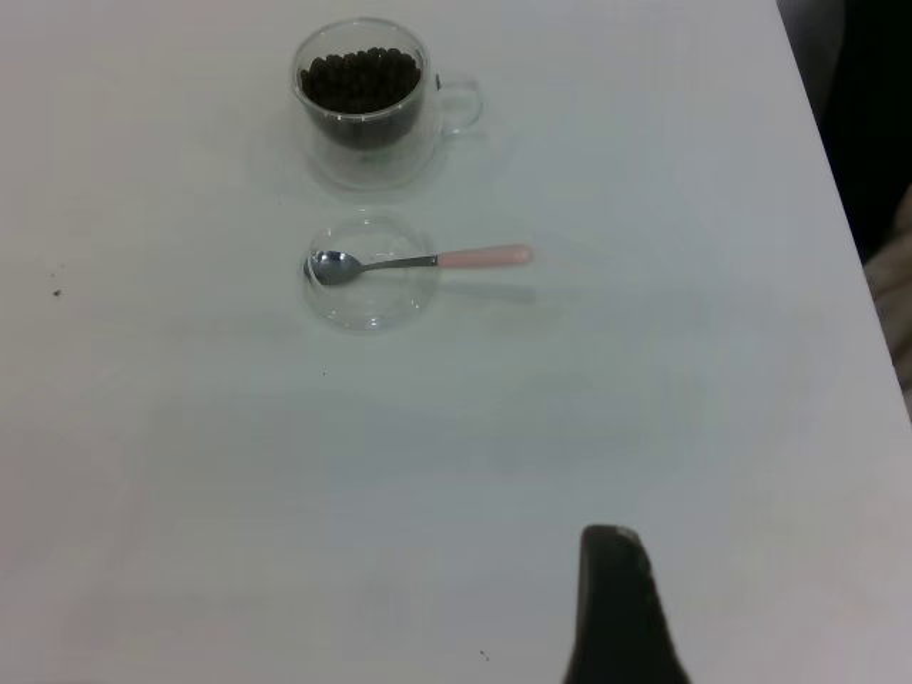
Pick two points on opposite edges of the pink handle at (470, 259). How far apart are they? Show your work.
Real span ~ 5.9 cm
Opposite edges: (437, 263), (532, 252)
Span in the image = sqrt((532 - 437)**2 + (263 - 252)**2) = 96 px
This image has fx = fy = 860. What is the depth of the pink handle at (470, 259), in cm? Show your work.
Depth = focal length * real span / span in the image = 860 * 5.9 / 96 = 52.9 cm
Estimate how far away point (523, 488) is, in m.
0.49
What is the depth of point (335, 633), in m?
0.45
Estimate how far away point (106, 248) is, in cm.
57.2
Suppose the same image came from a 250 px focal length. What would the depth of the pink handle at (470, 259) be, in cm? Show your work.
Depth = focal length * real span / span in the image = 250 * 5.9 / 96 = 15.4 cm
